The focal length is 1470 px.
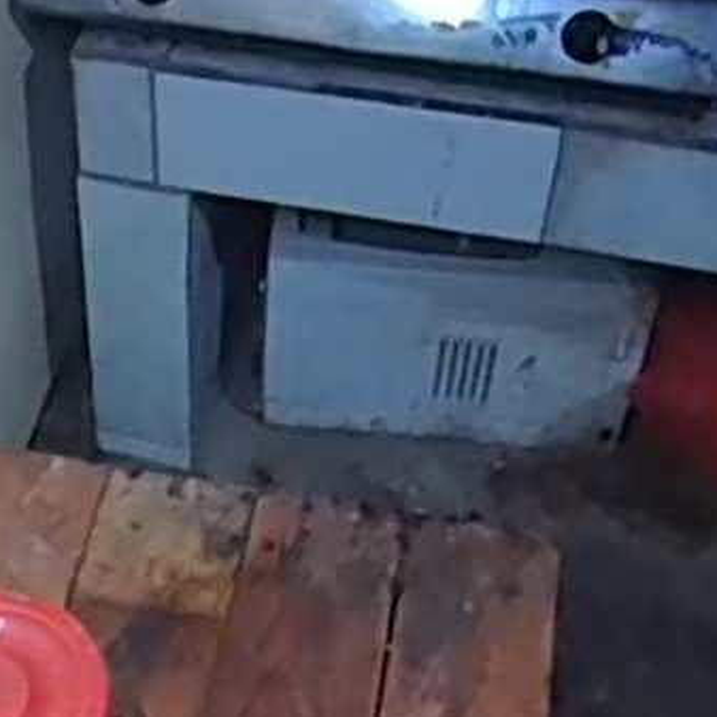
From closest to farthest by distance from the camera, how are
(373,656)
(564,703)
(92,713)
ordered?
(92,713) → (373,656) → (564,703)

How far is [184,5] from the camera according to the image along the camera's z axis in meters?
1.453

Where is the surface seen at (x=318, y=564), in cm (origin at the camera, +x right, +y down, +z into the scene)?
(-2.3, 11.5, 82.5)

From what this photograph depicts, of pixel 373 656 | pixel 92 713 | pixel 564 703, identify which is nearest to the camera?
pixel 92 713

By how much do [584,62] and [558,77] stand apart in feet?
0.088

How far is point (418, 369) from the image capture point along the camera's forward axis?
5.979ft

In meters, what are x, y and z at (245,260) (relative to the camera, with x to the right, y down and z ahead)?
(-0.134, -0.116, 1.746)

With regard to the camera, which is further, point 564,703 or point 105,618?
point 564,703

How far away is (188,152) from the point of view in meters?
1.540

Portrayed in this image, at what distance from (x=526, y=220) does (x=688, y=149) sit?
172 mm

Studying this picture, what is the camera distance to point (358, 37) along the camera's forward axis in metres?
1.442

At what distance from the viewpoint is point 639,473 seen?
1.908m

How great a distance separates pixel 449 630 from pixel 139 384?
101.5cm

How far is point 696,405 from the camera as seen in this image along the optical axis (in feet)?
5.600

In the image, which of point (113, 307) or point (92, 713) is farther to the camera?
point (113, 307)

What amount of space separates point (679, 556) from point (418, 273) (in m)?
0.485

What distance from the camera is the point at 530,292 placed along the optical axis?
1.705 meters

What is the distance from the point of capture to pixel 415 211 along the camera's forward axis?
1.528 m

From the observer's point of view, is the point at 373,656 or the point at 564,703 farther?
the point at 564,703

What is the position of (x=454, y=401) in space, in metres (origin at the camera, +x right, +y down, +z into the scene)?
(0.117, 0.053, 1.867)

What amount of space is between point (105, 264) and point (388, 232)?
12.70 inches

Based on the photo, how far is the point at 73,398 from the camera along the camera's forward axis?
70.27 inches

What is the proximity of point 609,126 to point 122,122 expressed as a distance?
49.5 centimetres
